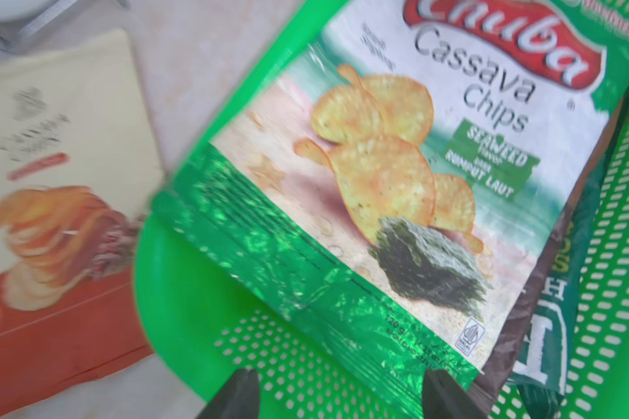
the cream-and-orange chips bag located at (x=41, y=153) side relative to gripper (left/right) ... Left.
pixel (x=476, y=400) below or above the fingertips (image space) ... Below.
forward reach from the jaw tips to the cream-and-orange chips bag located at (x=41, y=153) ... 18.4cm.
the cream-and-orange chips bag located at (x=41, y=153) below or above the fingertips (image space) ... Above.
